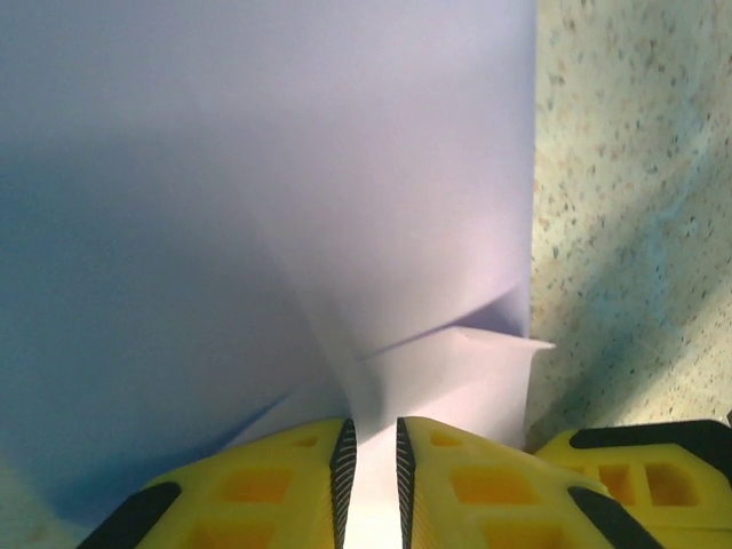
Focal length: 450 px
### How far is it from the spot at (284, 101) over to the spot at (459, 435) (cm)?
6.2 cm

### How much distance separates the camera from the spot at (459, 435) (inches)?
3.1 in

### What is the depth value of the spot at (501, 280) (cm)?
10.4 cm

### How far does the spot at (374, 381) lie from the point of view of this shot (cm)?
9.2 cm

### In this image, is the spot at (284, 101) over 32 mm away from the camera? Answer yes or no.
Yes

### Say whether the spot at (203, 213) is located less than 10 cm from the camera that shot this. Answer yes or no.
Yes

